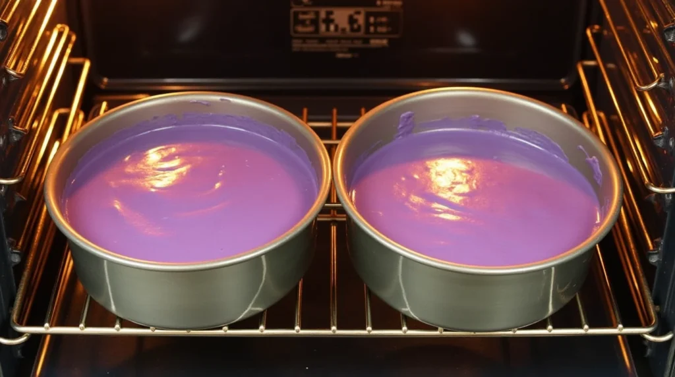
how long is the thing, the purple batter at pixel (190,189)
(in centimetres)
19.7

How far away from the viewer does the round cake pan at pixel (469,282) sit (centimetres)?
99.1

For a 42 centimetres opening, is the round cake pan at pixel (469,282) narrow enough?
Yes.

